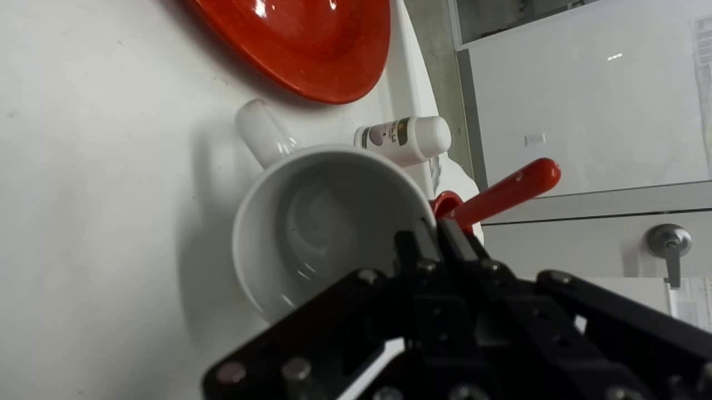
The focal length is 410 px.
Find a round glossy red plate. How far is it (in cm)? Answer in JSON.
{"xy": [312, 42], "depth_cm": 29.7}
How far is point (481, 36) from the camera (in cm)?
319.4
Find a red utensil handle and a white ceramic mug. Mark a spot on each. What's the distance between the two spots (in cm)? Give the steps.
Red utensil handle: at (532, 181), depth: about 19.1 cm
White ceramic mug: at (332, 199), depth: about 20.6 cm
Gap across the image: about 9.5 cm
Depth gap = 20.6 - 19.1 = 1.5 cm
Distance = sqrt(gap across the image^2 + depth gap^2) = sqrt(9.5^2 + 1.5^2) = 9.6 cm
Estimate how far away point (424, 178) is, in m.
0.386
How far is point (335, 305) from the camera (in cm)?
10.7
